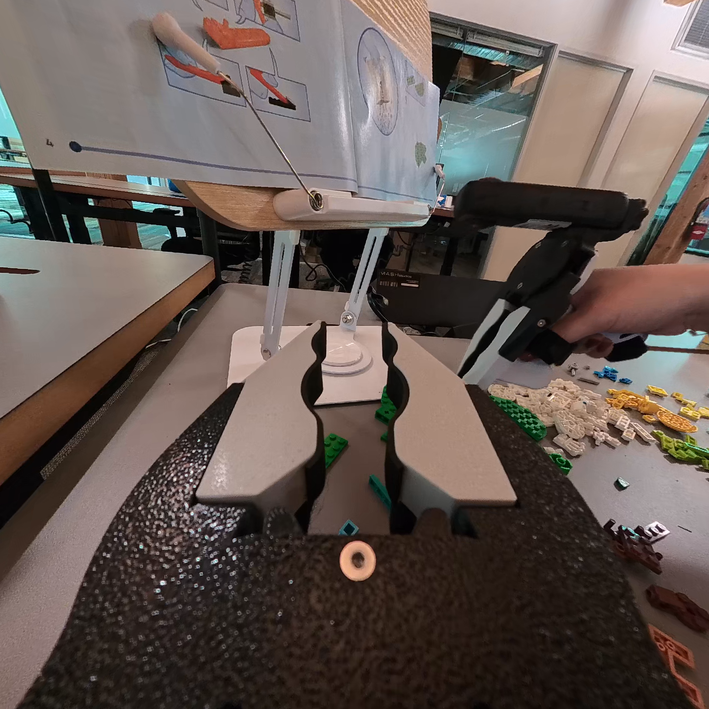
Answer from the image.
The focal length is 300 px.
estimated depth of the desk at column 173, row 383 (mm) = 271
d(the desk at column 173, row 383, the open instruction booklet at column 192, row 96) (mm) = 217
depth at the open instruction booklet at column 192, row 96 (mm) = 138
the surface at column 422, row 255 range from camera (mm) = 4001
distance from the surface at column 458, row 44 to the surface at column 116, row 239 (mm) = 3713
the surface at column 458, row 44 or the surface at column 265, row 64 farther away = surface at column 458, row 44
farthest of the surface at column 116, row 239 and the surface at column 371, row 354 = surface at column 116, row 239
